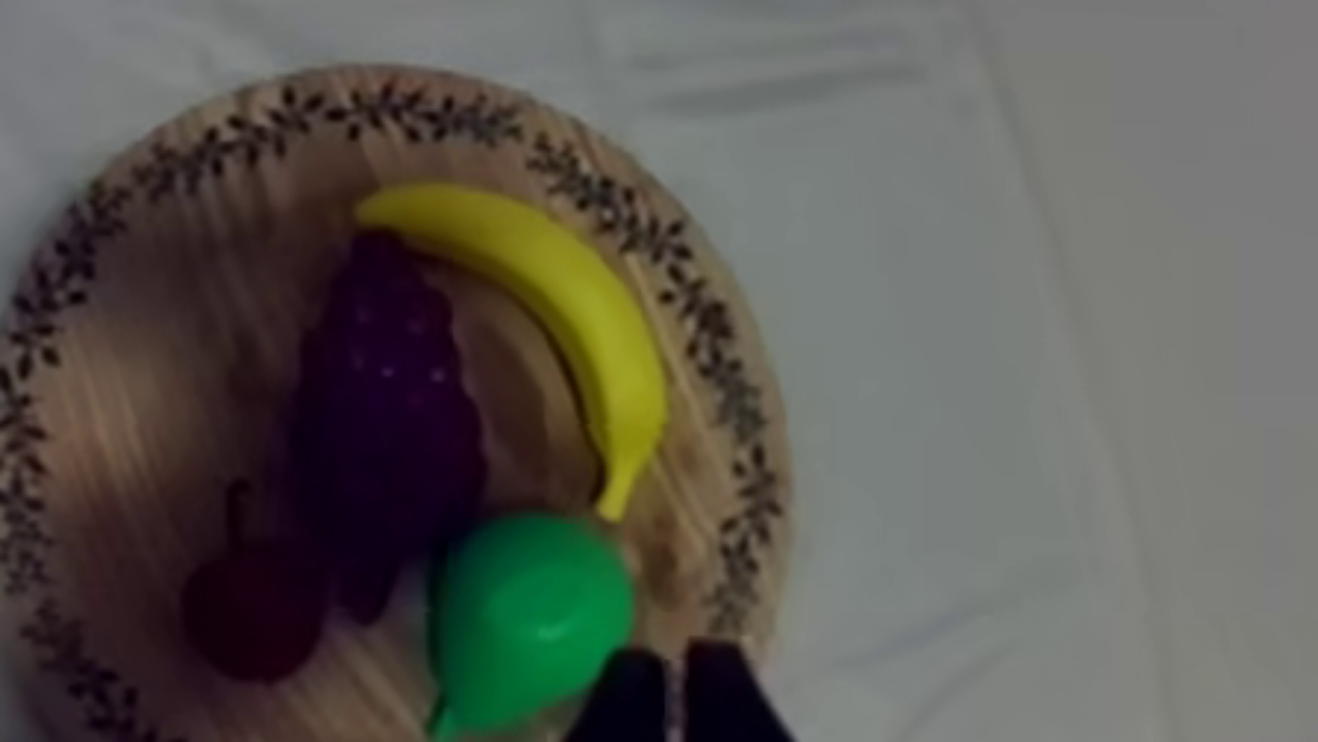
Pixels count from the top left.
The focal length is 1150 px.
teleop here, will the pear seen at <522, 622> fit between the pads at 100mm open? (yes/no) Yes.
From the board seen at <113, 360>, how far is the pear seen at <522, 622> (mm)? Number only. 166
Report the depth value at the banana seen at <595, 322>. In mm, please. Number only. 395
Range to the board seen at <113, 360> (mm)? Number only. 350
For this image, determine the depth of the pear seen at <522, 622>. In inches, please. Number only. 14.0
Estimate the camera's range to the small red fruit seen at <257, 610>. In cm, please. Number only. 32.9
